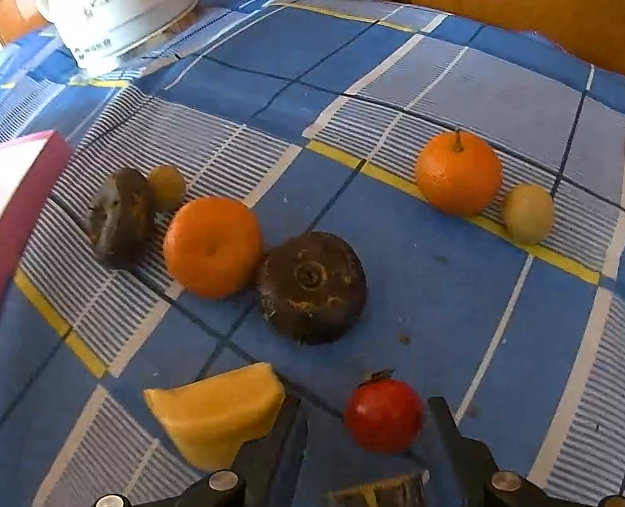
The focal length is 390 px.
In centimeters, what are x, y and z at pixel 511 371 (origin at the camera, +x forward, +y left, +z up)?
(13.2, -7.8, -4.5)

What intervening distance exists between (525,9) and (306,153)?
26.2 cm

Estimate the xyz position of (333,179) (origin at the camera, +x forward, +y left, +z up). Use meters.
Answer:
(0.195, -0.010, 0.038)

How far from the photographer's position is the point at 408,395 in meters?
0.119

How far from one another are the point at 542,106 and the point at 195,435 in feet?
0.854

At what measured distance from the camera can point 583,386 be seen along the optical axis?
122mm

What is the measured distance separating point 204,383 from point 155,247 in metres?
0.091

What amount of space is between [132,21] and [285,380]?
361mm

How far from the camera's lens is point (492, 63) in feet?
0.776

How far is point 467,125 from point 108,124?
241 mm

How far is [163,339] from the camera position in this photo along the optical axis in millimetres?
161

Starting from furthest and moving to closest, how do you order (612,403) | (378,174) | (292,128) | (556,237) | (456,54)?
(456,54) > (292,128) > (378,174) > (556,237) > (612,403)

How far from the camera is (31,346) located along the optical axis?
16.1 centimetres

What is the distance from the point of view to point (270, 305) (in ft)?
0.460

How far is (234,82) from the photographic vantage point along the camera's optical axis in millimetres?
253

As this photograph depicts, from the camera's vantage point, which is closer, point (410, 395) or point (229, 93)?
point (410, 395)

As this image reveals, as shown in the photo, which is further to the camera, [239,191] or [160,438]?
[239,191]

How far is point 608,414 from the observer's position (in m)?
0.112

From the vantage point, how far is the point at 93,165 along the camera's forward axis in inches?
8.82

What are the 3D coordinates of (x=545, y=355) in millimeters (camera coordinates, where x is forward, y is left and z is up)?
(132, -94, -40)

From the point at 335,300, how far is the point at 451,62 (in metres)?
0.205

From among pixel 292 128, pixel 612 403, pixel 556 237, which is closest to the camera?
pixel 612 403

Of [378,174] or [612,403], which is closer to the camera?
[612,403]
